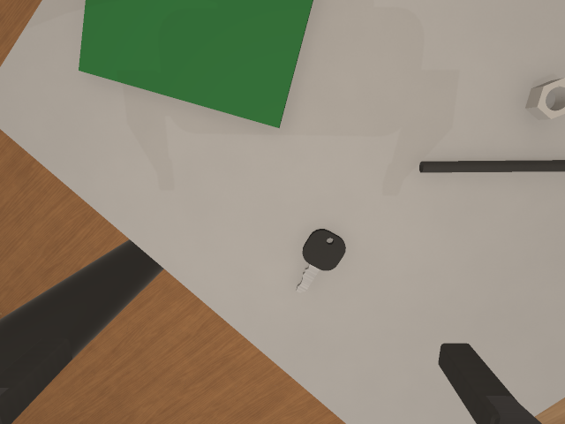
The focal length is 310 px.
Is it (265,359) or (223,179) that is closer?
(223,179)

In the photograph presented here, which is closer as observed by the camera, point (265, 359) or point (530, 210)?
point (530, 210)

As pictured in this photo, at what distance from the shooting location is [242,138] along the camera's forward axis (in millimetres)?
166

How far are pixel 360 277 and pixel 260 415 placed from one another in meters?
1.438

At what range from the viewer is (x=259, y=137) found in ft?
0.544

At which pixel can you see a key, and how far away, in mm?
[320,255], 177 mm

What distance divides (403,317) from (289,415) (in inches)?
55.25

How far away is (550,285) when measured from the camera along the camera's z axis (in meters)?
0.177

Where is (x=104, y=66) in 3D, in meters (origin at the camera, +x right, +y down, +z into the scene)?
(-0.090, -0.073, 0.157)

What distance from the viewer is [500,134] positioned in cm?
15.9

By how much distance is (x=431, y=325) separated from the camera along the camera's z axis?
187 millimetres

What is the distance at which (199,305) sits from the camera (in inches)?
48.24

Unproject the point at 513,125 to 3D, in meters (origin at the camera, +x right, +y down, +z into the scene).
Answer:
(0.117, -0.044, 0.157)

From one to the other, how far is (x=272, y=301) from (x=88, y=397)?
64.51 inches

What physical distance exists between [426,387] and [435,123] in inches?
6.40

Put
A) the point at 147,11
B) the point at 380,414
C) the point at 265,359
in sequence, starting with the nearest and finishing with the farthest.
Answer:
the point at 147,11, the point at 380,414, the point at 265,359

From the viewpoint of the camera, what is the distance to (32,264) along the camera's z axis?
122.2cm

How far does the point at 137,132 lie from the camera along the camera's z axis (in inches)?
6.64

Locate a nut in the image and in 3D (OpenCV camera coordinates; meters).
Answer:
(538,100), at (0.121, -0.053, 0.146)
